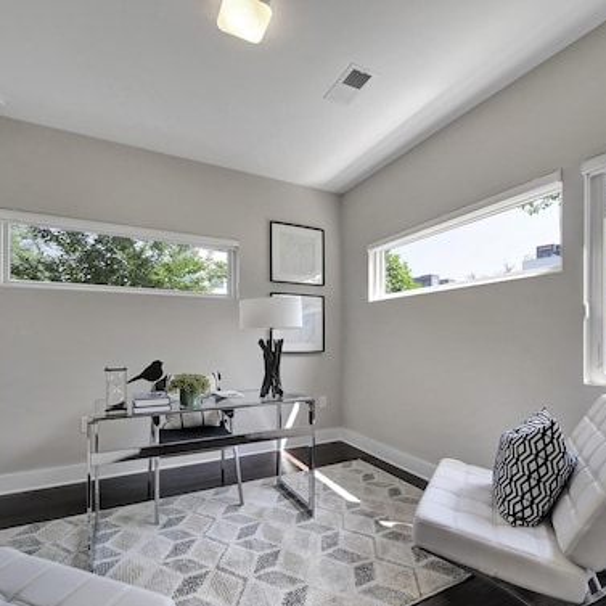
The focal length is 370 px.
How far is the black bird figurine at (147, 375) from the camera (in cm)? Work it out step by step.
Edges: (126, 382), (166, 382)
True span ≈ 23.3 cm
Span in the image = 166 - 126 = 40 px
Distance = focal length × true span / span in the image = 370 × 23.3 / 40 = 215.5 cm
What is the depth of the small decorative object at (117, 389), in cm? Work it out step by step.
Edges: (115, 366), (115, 410)
True span ≈ 24.0 cm
Span in the image = 410 - 366 = 44 px
Distance = focal length × true span / span in the image = 370 × 24.0 / 44 = 201.8 cm
